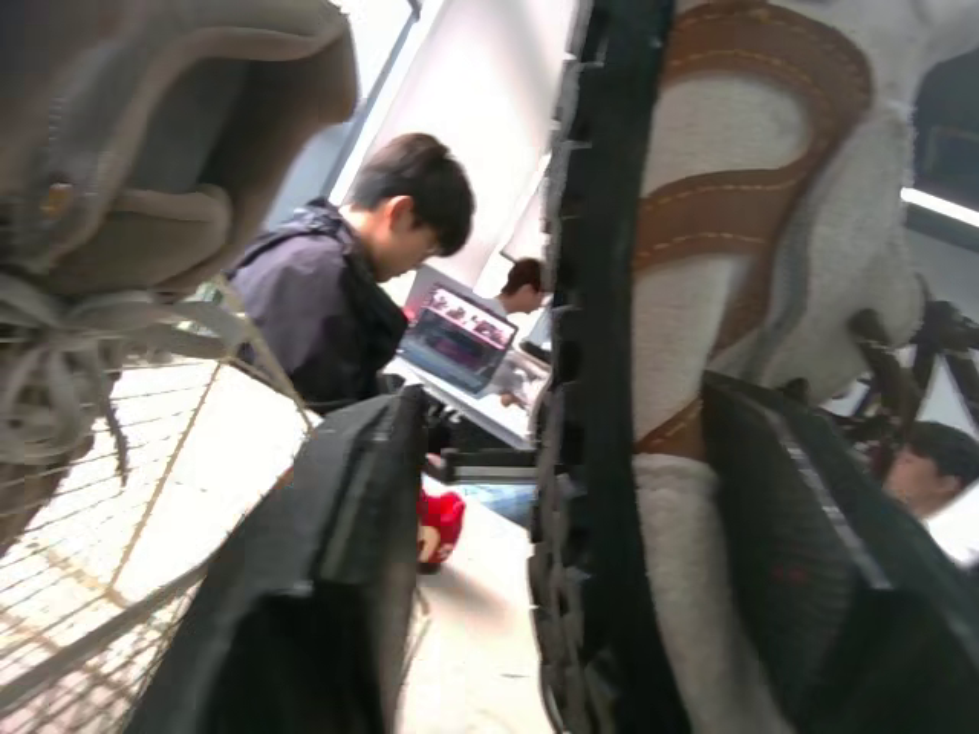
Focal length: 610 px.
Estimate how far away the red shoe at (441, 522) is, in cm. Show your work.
True size ≈ 5.9 cm
Edges: (441, 494), (441, 565)
Size in pixels = 565 − 494 = 71 px
Depth = focal length × true size / size in pixels = 610 × 5.9 / 71 = 50.7 cm
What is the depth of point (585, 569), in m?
0.083
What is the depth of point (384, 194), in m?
1.008
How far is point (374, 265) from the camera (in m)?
1.024
